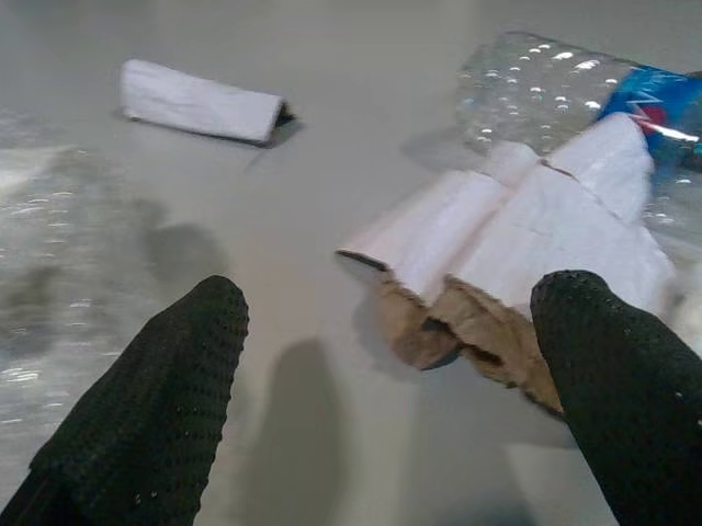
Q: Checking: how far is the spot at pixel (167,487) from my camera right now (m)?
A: 0.062 m
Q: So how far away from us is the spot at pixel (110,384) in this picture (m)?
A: 0.063 m
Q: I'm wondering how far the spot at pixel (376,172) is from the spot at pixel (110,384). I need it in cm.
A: 15.9 cm
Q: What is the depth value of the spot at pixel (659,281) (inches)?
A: 5.1 in
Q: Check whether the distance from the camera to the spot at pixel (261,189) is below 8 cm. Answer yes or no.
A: no
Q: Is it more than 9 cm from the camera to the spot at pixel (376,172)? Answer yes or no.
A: yes
